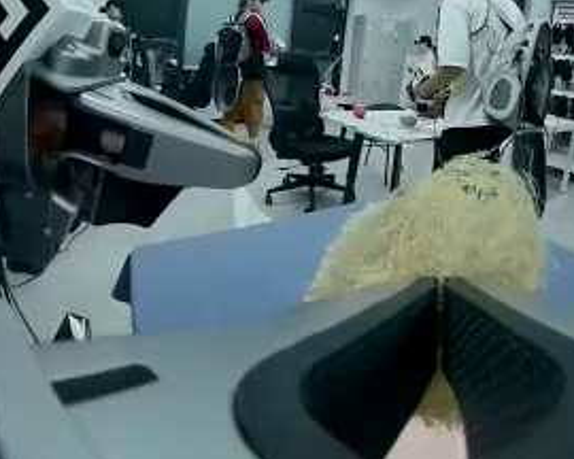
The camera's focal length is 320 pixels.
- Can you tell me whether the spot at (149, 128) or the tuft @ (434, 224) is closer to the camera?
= tuft @ (434, 224)
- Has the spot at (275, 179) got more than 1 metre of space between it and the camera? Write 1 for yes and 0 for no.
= 1
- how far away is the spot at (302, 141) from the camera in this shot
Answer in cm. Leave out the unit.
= 231
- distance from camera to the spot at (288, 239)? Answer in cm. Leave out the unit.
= 54
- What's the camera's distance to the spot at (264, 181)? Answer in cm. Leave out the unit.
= 265
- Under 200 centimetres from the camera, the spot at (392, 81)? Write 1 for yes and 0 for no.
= 0
